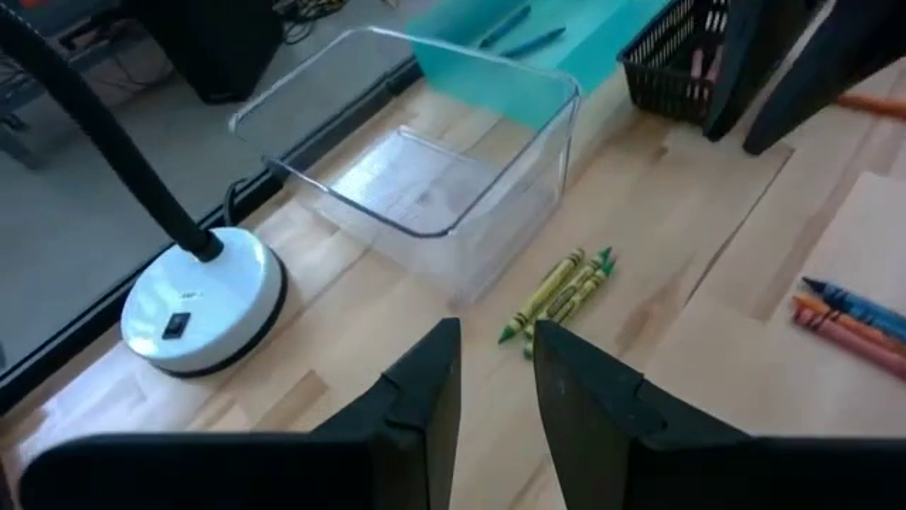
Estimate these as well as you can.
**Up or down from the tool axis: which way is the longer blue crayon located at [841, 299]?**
down

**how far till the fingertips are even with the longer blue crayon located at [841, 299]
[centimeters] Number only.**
15.3

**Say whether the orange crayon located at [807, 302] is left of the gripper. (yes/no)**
no

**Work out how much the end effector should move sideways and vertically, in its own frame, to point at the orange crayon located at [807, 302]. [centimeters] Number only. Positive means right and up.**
[20.3, -6.4]

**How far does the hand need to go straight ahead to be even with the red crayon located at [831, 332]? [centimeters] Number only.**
13.8

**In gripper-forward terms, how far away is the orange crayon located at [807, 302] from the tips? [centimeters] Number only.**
15.5

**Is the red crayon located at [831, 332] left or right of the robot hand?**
right

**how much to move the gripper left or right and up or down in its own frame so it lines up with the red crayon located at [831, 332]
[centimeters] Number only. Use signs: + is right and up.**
[20.7, -7.5]

